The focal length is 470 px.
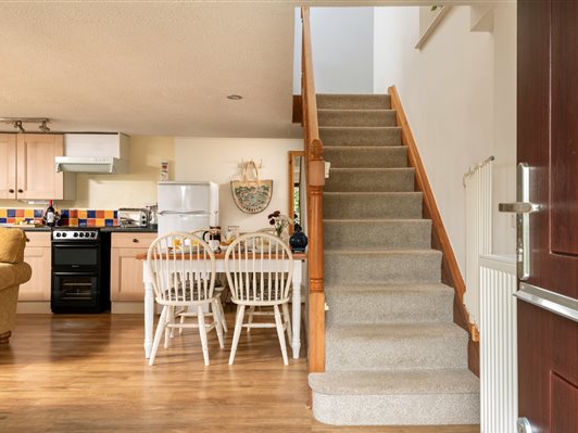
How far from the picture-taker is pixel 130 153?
21.3 feet

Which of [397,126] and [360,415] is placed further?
[397,126]

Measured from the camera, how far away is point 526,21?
3.02 feet

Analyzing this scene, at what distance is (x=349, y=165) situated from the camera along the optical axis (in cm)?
424

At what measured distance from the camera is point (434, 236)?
348cm

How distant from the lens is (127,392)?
9.69 ft

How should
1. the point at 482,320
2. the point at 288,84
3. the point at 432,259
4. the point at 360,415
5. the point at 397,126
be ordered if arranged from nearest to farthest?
1. the point at 482,320
2. the point at 360,415
3. the point at 432,259
4. the point at 288,84
5. the point at 397,126

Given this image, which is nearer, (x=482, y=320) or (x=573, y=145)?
(x=573, y=145)

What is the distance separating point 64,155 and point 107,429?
447 centimetres

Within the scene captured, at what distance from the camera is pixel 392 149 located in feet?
13.9

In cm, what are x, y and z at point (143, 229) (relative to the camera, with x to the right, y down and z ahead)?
(-177, 16, 578)

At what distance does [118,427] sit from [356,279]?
67.3 inches

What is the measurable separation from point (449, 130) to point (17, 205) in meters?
5.77

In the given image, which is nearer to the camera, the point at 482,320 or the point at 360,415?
the point at 482,320

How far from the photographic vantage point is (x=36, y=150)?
19.6ft

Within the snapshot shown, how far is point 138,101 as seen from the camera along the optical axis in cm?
452

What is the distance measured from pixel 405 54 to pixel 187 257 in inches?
108

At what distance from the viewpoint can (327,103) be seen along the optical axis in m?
5.03

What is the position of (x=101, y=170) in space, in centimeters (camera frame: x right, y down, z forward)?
(-238, -58, 601)

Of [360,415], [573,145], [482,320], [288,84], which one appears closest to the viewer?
[573,145]

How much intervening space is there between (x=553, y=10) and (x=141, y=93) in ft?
12.9

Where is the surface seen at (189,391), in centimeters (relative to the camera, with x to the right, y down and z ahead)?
(-62, 110, 296)

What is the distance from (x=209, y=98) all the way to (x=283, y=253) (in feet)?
5.64
